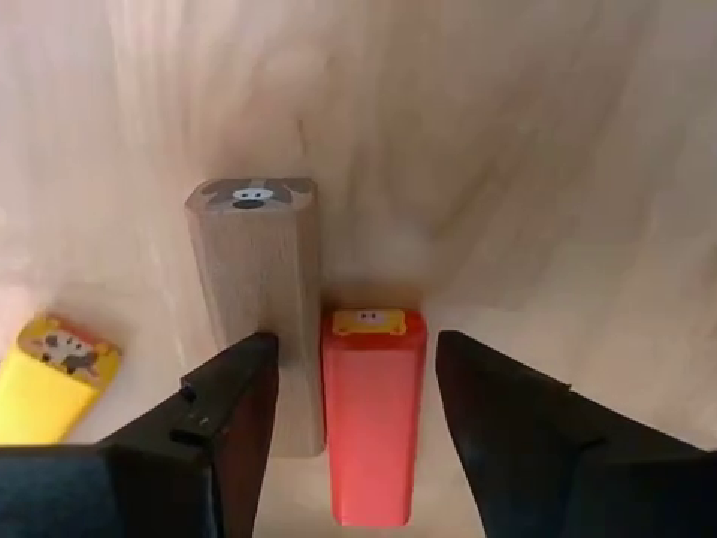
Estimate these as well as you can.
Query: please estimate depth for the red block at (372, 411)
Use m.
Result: 0.118
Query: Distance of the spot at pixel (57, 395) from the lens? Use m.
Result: 0.118
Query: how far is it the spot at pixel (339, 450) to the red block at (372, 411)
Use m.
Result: 0.016
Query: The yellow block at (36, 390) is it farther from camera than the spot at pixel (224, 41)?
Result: Yes.
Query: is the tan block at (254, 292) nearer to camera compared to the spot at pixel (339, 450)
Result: Yes.
